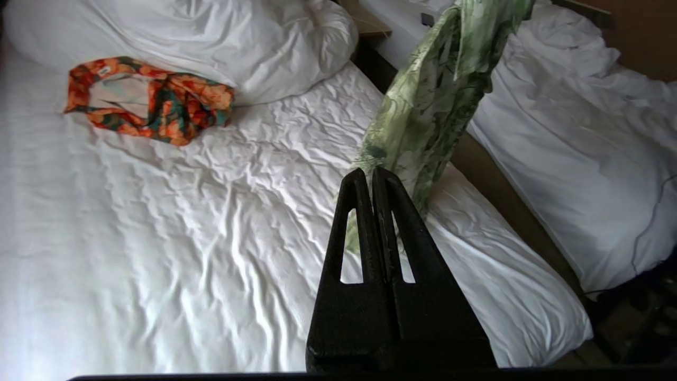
Query: Compute the depth difference, the surface at (491, 117) minus the surface at (225, 113).
Result: ~19.4 inches
Query: How far away does the surface at (319, 242) sit from the point where this was shot?
Result: ~32.4 inches
Query: How far is the surface at (2, 248) from where the picture was taken?
Result: ~26.7 inches
Query: How much distance separates the camera from the surface at (273, 234)?
Result: ~32.1 inches
Query: Of the surface at (331, 54) and the surface at (321, 150), is the latter farther from the camera?
Result: no
